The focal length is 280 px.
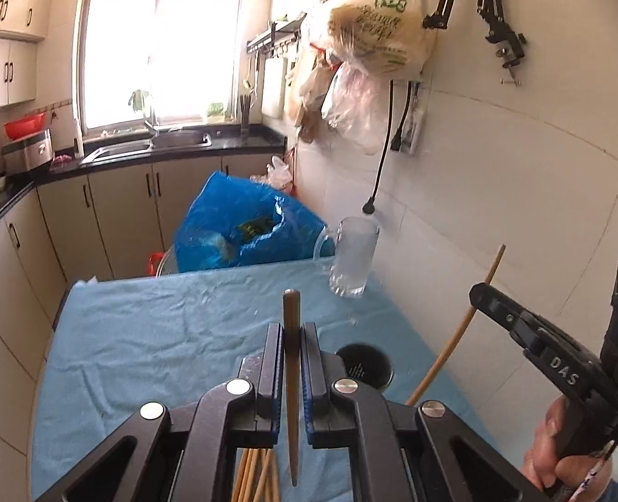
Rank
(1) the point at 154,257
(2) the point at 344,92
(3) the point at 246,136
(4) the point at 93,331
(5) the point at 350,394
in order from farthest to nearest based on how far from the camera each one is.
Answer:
(3) the point at 246,136 > (1) the point at 154,257 > (2) the point at 344,92 > (4) the point at 93,331 > (5) the point at 350,394

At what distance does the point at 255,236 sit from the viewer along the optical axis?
0.909 meters

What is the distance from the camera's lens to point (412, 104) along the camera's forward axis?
0.575 metres

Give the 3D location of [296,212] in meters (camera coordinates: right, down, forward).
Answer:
(-0.037, -0.114, 0.832)

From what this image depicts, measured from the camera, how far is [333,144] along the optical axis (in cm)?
97.3

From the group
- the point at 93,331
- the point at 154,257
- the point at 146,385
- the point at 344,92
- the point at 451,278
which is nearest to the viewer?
the point at 146,385

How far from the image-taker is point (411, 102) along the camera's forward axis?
0.575 m

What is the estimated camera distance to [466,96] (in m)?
0.438

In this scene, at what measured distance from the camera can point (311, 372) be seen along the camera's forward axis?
0.085 m

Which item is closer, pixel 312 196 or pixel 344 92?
pixel 344 92

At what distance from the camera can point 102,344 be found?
0.380m

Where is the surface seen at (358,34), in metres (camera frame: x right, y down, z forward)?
(0.106, -0.431, 0.432)

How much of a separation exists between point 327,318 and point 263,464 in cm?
30.2

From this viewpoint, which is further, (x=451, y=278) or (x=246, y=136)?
(x=246, y=136)

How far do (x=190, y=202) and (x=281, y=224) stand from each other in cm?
90.8

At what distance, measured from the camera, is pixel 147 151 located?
123.5 centimetres

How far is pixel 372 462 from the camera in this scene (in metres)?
0.049

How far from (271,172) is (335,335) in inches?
37.25

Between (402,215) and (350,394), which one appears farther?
(402,215)

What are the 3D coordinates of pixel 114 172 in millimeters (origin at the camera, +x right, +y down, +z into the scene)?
(-976, -409, 1134)

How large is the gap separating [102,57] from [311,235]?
192.2 cm

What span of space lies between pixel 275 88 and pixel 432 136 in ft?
3.818

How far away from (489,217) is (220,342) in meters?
0.540
